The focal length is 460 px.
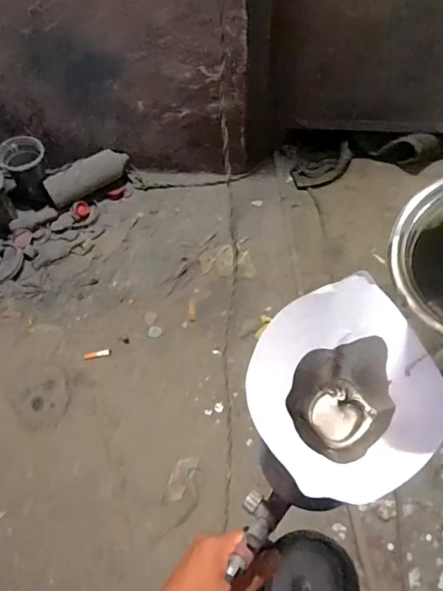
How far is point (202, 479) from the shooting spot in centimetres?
75.6

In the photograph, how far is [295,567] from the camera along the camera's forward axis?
44.9 centimetres

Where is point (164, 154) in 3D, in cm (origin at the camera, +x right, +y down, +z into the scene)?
(-13.0, -32.2, 105.8)

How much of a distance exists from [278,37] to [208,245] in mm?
419

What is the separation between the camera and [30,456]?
2.547 ft

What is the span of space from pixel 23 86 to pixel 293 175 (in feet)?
1.96

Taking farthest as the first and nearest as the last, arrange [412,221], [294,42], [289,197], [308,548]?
[289,197], [294,42], [308,548], [412,221]

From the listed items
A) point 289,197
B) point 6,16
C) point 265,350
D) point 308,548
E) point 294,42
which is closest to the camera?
point 265,350

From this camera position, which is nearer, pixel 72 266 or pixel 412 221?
pixel 412 221

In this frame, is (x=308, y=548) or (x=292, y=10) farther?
(x=292, y=10)

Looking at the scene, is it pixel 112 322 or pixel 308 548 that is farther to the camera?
pixel 112 322

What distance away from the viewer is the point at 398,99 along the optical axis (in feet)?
3.36

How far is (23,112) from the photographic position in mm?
970

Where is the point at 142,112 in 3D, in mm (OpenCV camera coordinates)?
(-166, -381, 967)

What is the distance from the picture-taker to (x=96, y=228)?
1.01m

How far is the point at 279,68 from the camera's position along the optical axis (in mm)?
942

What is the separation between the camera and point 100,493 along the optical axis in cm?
74.8

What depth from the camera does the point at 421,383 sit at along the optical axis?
11.15 inches

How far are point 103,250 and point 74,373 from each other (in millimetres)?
280

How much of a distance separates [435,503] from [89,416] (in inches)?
22.83

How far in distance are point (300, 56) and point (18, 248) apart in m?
0.70

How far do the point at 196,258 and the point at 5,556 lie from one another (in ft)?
2.01

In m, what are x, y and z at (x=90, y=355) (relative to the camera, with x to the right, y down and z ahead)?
(-0.245, 0.113, 0.863)
